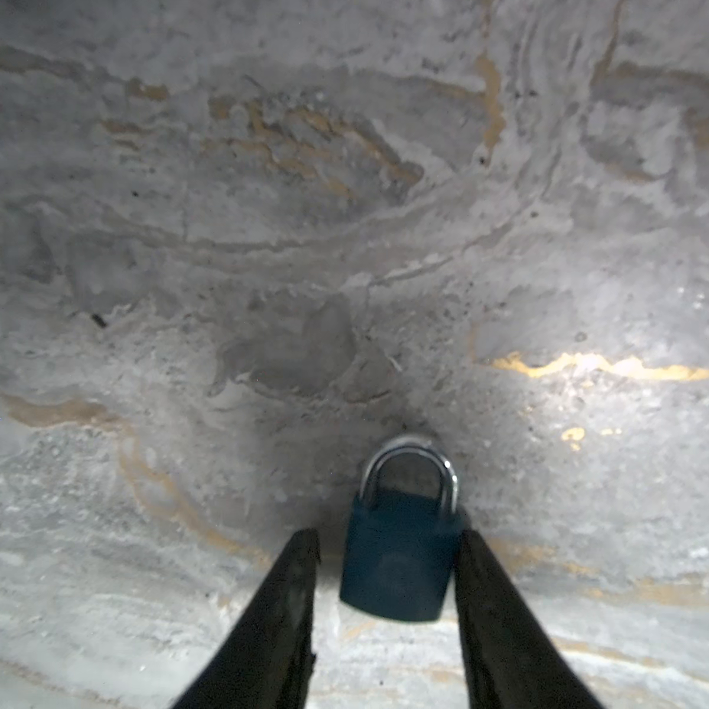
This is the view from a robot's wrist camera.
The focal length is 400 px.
Input: What is the distance between the camera and the blue padlock? Roughly is fine.
Output: roughly 0.09 m
Input: Measure longest side of the blue padlock. Roughly is fine.
Output: roughly 0.04 m
Input: Please report the distance between the lens and the steel shackle. Roughly is fine.
Output: roughly 0.09 m
Input: how far is it the blue padlock @ (402, 540) to the steel shackle @ (410, 444)
Roughly is fine.
Output: roughly 0.02 m
